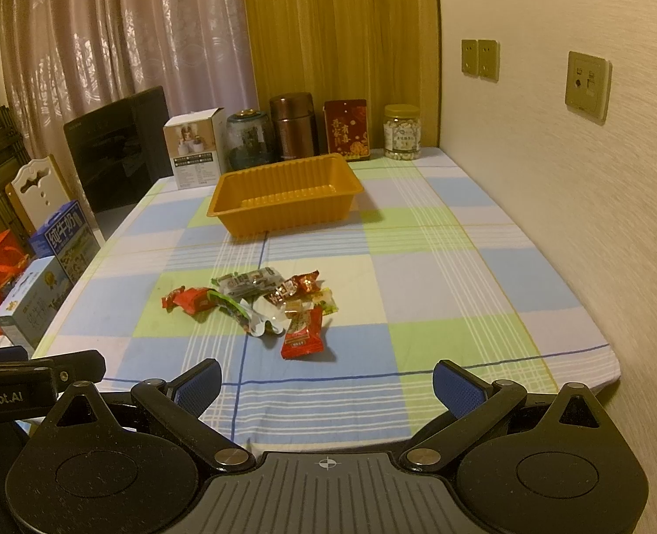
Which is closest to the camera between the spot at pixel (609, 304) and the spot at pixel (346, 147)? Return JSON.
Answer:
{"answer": "spot at pixel (609, 304)"}
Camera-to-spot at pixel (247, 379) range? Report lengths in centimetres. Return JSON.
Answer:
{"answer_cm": 34.4}
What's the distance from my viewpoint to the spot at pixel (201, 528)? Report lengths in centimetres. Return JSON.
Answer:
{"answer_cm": 3.5}
